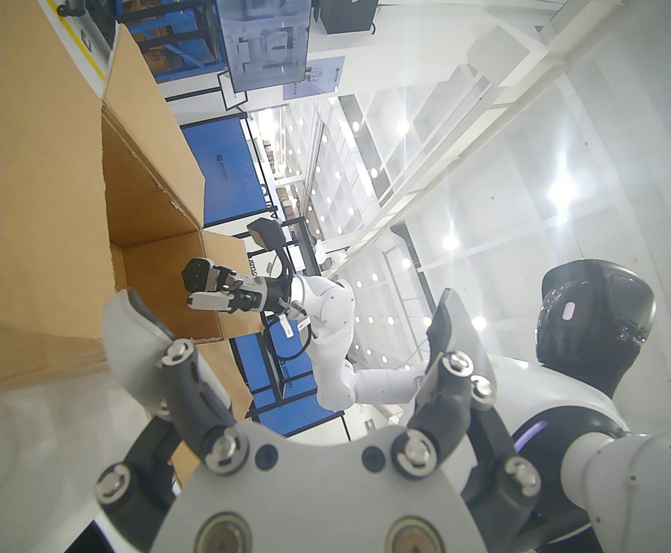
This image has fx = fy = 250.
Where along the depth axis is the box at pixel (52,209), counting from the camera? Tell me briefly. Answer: Roughly 0.12 meters from the viewpoint.
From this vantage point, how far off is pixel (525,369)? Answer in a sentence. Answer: It's roughly 0.43 meters from the lens.
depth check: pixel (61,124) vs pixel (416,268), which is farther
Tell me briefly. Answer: Pixel (416,268), by depth.
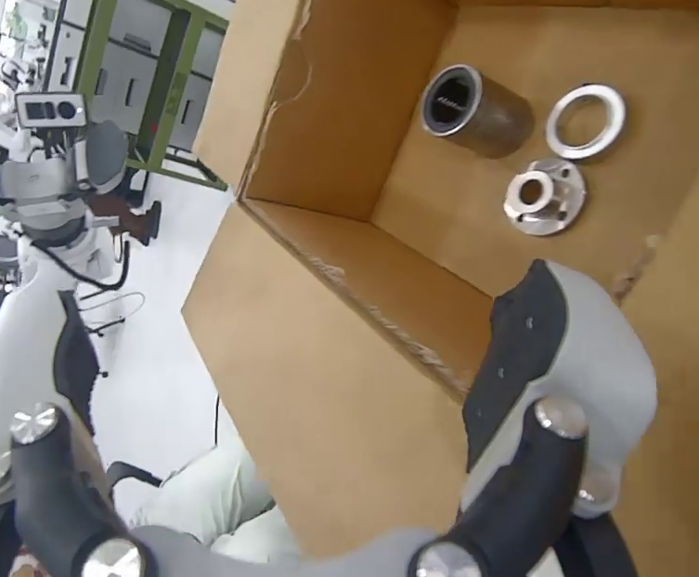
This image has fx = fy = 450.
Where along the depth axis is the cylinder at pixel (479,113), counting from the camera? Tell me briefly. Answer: Roughly 0.31 meters from the viewpoint.
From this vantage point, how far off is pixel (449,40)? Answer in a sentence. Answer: It's roughly 0.41 meters from the lens.
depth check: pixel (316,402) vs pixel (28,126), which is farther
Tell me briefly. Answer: Pixel (28,126), by depth.
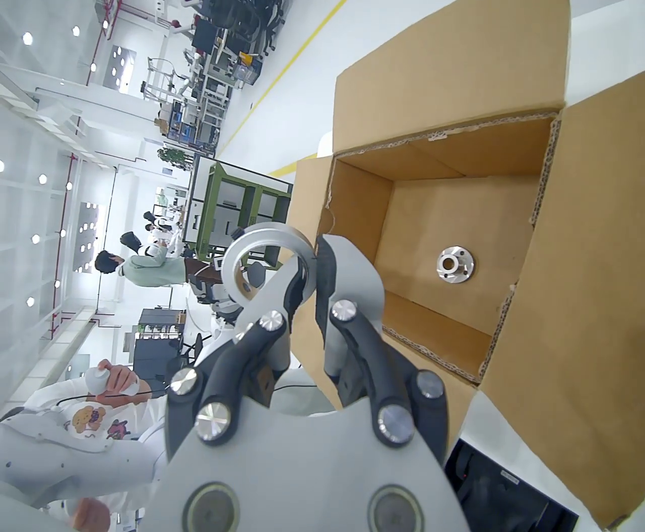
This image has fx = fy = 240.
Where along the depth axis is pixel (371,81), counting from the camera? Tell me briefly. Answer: Roughly 0.32 meters from the viewpoint.
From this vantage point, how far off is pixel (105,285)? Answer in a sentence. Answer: It's roughly 5.88 meters from the lens.
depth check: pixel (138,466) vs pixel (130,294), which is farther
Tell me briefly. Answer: Pixel (130,294), by depth.
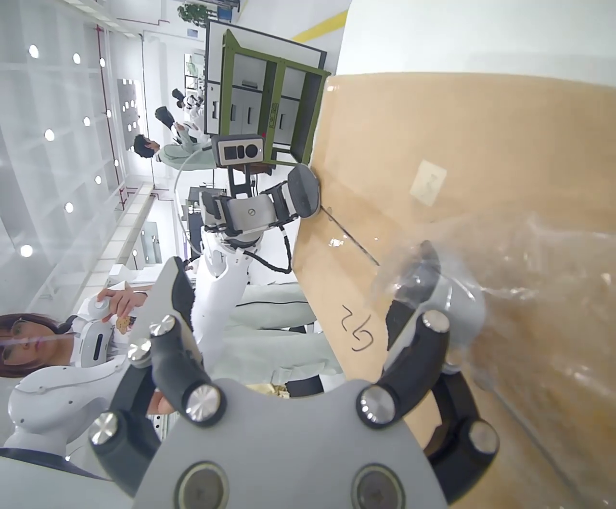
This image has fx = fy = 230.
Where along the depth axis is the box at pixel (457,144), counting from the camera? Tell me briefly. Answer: Roughly 0.11 meters from the viewpoint.
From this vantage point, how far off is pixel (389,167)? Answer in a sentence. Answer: It's roughly 0.16 meters from the lens.
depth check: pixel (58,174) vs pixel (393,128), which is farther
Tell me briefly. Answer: Pixel (58,174), by depth.
